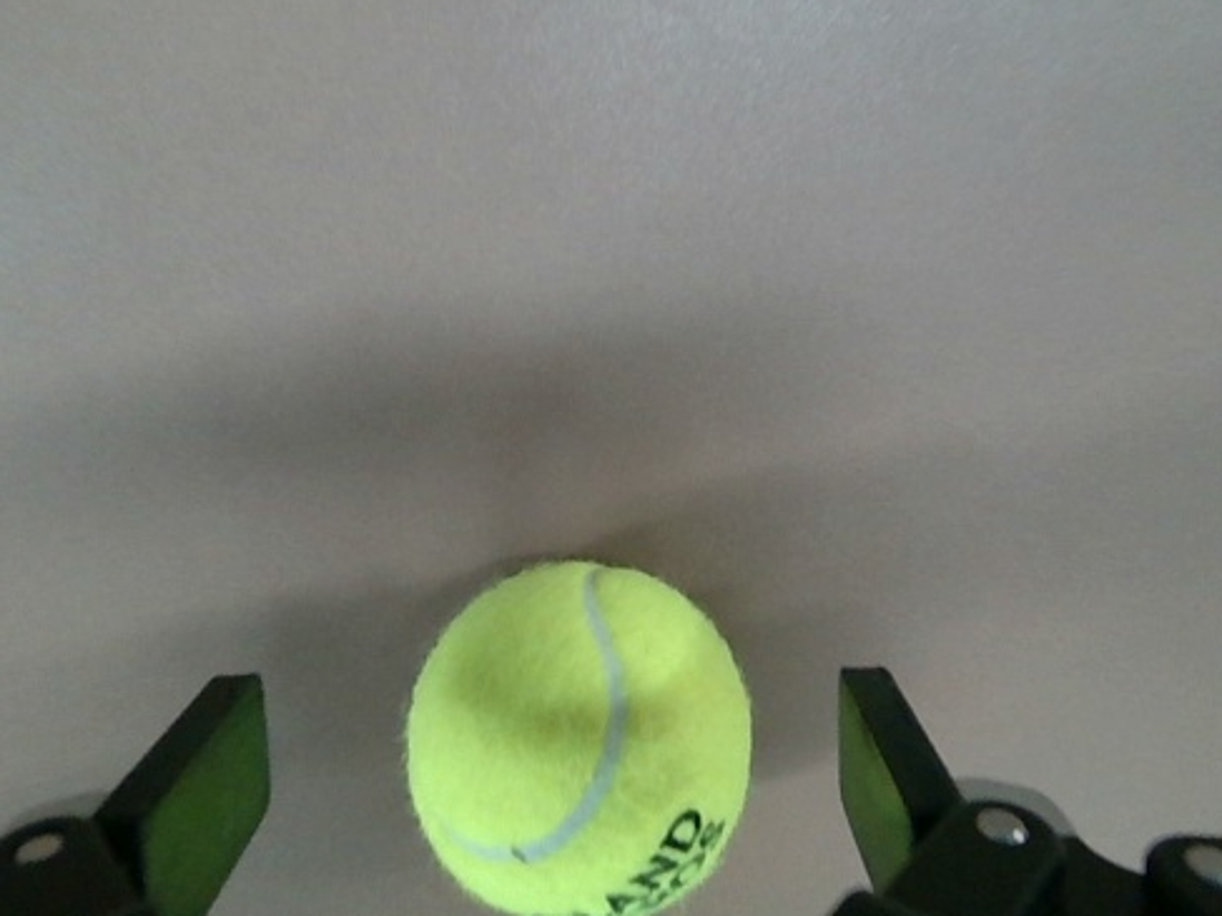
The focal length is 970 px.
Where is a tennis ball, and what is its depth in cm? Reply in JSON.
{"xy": [580, 708], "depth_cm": 16.2}
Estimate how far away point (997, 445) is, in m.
0.21
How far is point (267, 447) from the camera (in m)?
0.21
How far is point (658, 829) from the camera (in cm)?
16.0
